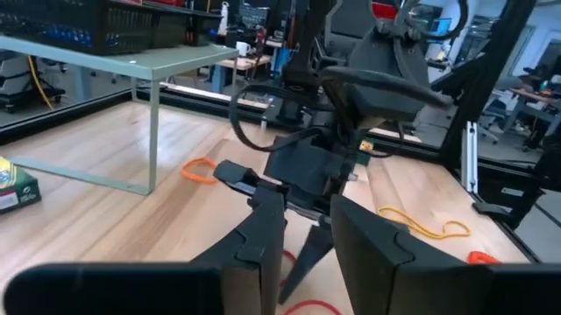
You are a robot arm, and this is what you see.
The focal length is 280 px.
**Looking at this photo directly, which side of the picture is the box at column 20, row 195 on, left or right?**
left

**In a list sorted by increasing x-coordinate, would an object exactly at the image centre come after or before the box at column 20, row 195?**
after

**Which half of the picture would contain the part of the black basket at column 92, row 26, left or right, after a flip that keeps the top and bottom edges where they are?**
right

